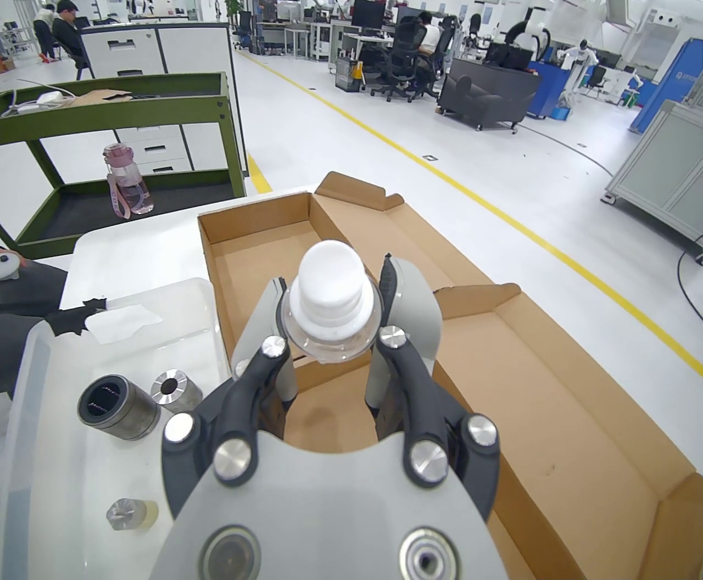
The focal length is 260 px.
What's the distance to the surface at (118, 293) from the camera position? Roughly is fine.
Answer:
42 cm.
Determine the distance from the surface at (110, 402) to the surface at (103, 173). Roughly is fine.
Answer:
238 cm
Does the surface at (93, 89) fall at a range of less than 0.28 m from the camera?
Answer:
No.
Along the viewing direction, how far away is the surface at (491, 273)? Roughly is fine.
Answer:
Somewhere near 137 cm.
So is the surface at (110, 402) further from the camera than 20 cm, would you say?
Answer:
Yes.
